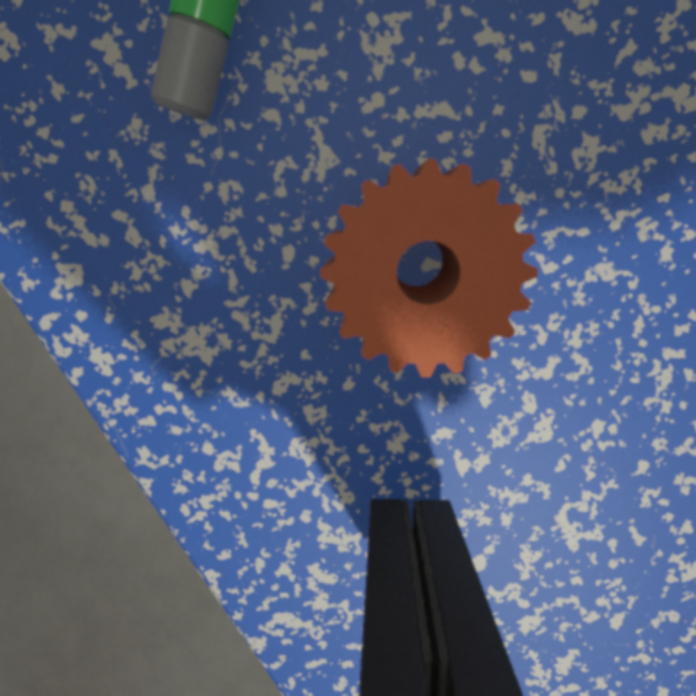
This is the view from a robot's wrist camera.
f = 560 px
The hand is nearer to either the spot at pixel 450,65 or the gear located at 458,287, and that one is the gear located at 458,287.
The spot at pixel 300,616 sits 3 centimetres from the gripper's fingertips.
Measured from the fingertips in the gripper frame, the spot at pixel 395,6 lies 0 centimetres to the left, 10 centimetres up and 1 centimetre forward.
